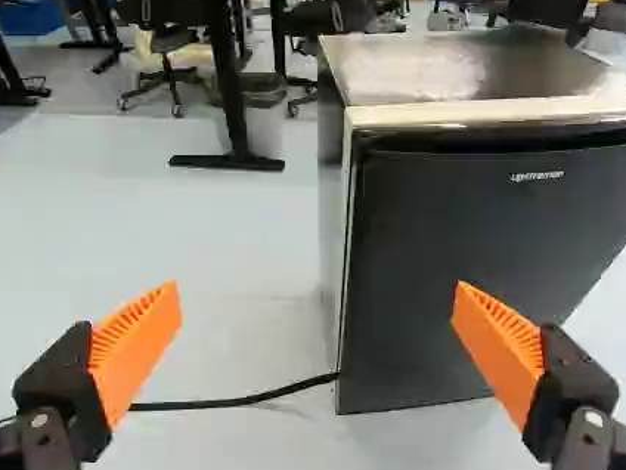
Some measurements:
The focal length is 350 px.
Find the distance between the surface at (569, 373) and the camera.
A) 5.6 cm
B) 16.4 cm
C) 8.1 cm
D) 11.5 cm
D
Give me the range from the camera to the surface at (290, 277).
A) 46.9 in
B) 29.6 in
A
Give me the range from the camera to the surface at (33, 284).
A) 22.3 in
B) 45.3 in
B
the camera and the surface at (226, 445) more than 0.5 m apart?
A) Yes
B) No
A
